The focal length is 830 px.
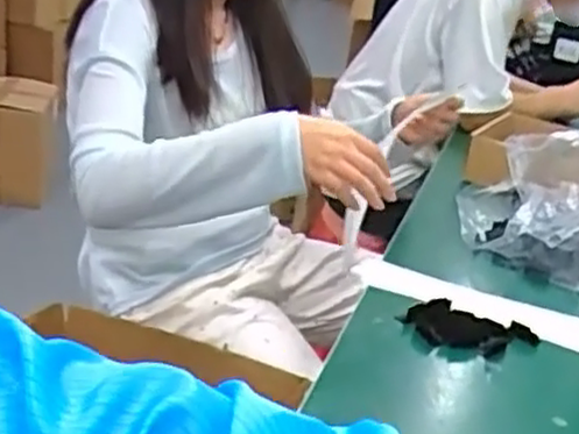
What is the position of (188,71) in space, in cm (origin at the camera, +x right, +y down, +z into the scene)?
(-13.9, -19.9, 115.2)

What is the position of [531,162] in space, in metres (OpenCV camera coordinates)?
(0.347, -0.078, 1.197)

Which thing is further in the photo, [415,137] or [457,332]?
[415,137]

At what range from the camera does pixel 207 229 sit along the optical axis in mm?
1169

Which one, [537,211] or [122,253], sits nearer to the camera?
[537,211]

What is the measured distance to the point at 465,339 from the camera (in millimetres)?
819

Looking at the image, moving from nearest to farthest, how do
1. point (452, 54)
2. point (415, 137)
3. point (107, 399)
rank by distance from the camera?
point (107, 399)
point (415, 137)
point (452, 54)

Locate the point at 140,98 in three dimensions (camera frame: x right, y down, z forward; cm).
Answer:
(-19.1, -15.2, 107.7)

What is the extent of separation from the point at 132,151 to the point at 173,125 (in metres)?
0.177

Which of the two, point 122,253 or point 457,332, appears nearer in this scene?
point 457,332

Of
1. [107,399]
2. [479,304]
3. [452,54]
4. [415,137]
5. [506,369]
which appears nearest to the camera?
[107,399]

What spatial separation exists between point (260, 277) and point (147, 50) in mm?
396

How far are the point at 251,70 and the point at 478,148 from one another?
0.355m

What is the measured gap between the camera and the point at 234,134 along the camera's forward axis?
88.9 cm

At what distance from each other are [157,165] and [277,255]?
1.431 feet

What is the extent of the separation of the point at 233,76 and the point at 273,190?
328 millimetres

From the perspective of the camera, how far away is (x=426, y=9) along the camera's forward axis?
58.92 inches

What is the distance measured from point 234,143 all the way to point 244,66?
1.007 feet

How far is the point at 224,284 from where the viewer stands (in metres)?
1.205

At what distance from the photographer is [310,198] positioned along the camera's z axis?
1827 millimetres

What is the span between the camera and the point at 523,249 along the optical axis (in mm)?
980

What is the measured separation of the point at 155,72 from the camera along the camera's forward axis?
1.045 meters

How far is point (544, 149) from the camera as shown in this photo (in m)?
1.192
